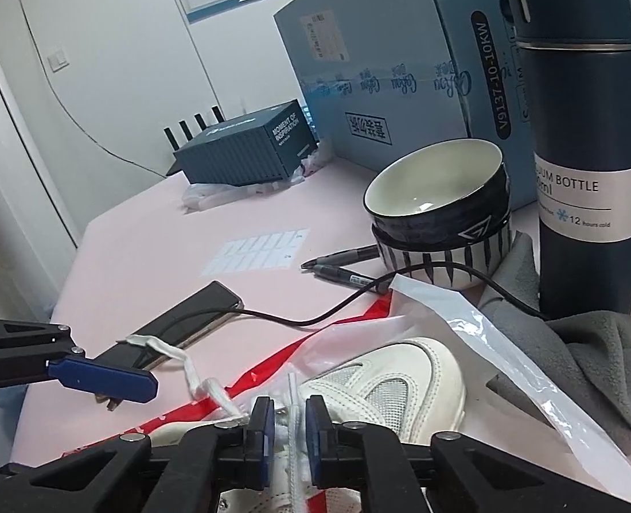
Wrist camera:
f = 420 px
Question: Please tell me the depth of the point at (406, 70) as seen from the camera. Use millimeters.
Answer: Approximately 406 mm.

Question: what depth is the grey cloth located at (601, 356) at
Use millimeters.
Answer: Approximately 162 mm.

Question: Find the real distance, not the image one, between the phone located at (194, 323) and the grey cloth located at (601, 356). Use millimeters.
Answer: Approximately 328 mm.

